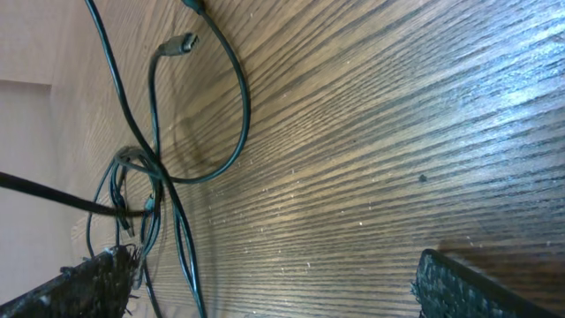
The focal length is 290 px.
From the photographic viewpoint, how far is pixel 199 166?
228 mm

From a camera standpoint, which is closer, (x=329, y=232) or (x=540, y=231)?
(x=540, y=231)

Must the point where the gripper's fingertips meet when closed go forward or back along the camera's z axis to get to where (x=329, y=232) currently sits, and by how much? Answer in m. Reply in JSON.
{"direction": "forward", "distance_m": 0.049}

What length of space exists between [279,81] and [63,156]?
2.523 feet

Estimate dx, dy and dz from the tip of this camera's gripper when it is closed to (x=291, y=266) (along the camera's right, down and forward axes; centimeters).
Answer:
(0.7, 2.7, 6.9)

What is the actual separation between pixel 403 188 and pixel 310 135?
52mm

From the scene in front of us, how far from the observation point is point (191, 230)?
24.8 centimetres

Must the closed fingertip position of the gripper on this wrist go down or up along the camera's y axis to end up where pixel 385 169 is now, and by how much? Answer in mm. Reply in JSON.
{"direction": "up", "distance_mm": 30}

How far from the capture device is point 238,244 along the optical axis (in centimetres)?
20.0

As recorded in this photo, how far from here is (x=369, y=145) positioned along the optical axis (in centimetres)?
12.4

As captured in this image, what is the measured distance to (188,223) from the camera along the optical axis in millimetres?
248

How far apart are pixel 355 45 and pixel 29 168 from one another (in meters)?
0.896

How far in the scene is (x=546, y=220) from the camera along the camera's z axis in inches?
3.37

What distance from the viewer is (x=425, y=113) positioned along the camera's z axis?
10.7 cm

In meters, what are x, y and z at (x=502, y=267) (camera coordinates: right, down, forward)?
(0.074, 0.036, 0.094)

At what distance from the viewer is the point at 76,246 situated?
67.2 centimetres

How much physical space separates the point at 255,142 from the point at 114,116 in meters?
0.291

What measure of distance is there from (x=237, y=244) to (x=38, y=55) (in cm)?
74.0

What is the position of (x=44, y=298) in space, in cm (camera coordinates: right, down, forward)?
(-5.0, 3.0, 6.1)

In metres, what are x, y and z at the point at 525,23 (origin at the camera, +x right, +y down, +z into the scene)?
(0.074, -0.040, 0.085)

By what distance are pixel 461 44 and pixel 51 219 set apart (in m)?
0.906

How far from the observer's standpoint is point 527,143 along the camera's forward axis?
87 mm

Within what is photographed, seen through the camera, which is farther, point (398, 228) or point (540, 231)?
point (398, 228)

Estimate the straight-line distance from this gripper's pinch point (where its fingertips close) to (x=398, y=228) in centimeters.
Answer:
5.5

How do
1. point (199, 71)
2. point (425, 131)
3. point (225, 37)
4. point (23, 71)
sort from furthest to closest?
point (23, 71) → point (199, 71) → point (225, 37) → point (425, 131)

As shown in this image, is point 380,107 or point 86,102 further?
point 86,102

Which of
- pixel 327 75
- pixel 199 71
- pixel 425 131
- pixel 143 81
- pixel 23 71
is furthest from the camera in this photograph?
pixel 23 71
